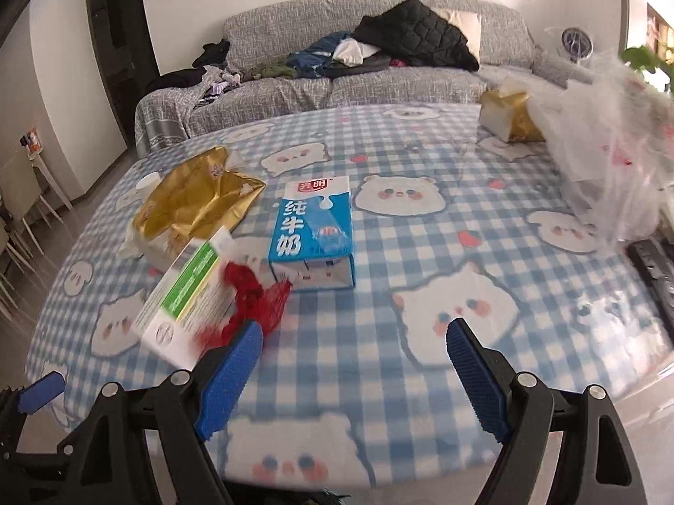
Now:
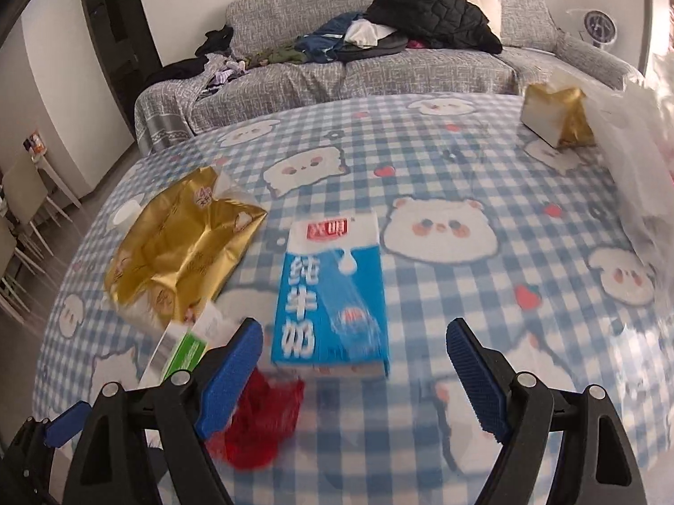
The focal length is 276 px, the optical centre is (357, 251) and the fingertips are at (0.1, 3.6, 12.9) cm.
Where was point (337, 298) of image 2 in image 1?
[318, 221]
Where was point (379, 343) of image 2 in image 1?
[346, 244]
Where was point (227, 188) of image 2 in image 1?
[236, 164]
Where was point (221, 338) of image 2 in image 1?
[229, 253]
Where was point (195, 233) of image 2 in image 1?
[207, 197]
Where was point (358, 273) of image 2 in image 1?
[334, 208]
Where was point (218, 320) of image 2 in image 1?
[229, 239]
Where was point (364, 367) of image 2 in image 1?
[336, 267]
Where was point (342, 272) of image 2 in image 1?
[322, 208]
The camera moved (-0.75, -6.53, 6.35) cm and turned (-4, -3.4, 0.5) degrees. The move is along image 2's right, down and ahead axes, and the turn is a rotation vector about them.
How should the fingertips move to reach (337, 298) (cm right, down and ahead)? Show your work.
Same point in image 1: (318, 221)
Lens distortion: small
Corrected for the turn = (318, 221) rotated by (4, 3.4, -0.5) degrees = (334, 202)
Parallax in y = 202 − 298 = -96 px
Pixels from centre = 202 − 251 = -49 px
Depth = (focal length × move down − pixels from centre × move ahead) / parallax = (276 × (-6.53) − (-49) × 6.35) / (-96) = (-1802.28 − (-311.15)) / (-96) = -1491.13 / (-96) = 15.5 cm
Right of the camera = (x − centre x) × depth / focal length = (337 − 357) × 15.5 / 276 = -1.1 cm
Down from the camera = (y − centre y) × depth / focal length = (298 − 251) × 15.5 / 276 = 2.6 cm
Offset = (right, down, depth) − fingertips = (-1.1, 2.6, 15.5) − (0.1, 3.6, 12.9) = (-1.2, -1.0, 2.6) cm
Is that point where the fingertips would close? no
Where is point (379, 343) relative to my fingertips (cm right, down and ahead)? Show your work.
Same point in image 1: (346, 244)
Lens distortion: small
Corrected for the turn = (346, 244) rotated by (4, 3.4, -0.5) degrees = (362, 225)
Parallax in y = 225 − 343 = -118 px
Pixels from centre = 225 − 251 = -26 px
Depth = (focal length × move down − pixels from centre × move ahead) / parallax = (276 × (-6.53) − (-26) × 6.35) / (-118) = (-1802.28 − (-165.1)) / (-118) = -1637.18 / (-118) = 13.9 cm
Right of the camera ≈ 1.2 cm
Down from the camera ≈ 4.9 cm
Offset = (right, down, depth) − fingertips = (1.2, 4.9, 13.9) − (0.1, 3.6, 12.9) = (1.1, 1.3, 1.0) cm
Is that point where the fingertips would close? maybe
